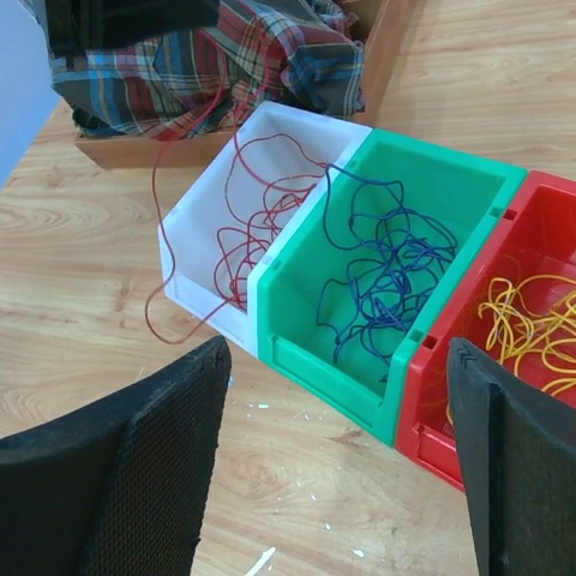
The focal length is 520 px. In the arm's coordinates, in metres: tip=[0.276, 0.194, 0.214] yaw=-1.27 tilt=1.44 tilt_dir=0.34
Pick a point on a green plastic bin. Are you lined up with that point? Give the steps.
Green plastic bin: at (461, 186)
Where the gripper would land if it went straight down: (466, 488)
Offset right in the image ≈ 0.028 m
Offset up in the image ≈ 0.179 m
Image right, in the arm's axes = (cos(yaw), sin(yaw)) = (cos(-1.27), sin(-1.27)) = (0.296, -0.955)
Image up, in the arm's axes = (-sin(yaw), cos(yaw)) = (0.955, 0.296)
Move = offset right · image right + offset up · image up = 0.028 · (0.296, -0.955) + 0.179 · (0.955, 0.296) = (0.179, 0.026) m
Goal = tip + move = (0.276, 0.194) + (0.179, 0.026) = (0.455, 0.220) m
Length of the move = √(0.179² + 0.026²) = 0.181 m
Lined up (within 0.02 m)? 0.181 ≥ 0.02, so no
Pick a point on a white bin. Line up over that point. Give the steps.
White bin: at (331, 138)
Where the gripper would land if it went straight down: (466, 488)
Offset right in the image ≈ -0.063 m
Offset up in the image ≈ 0.248 m
Image right, in the arm's axes = (cos(yaw), sin(yaw)) = (cos(-1.27), sin(-1.27)) = (0.296, -0.955)
Image up, in the arm's axes = (-sin(yaw), cos(yaw)) = (0.955, 0.296)
Move = offset right · image right + offset up · image up = -0.063 · (0.296, -0.955) + 0.248 · (0.955, 0.296) = (0.218, 0.134) m
Goal = tip + move = (0.276, 0.194) + (0.218, 0.134) = (0.494, 0.328) m
Length of the move = √(0.218² + 0.134²) = 0.256 m
Lined up before the move (within 0.02 m)? 0.256 ≥ 0.02, so no
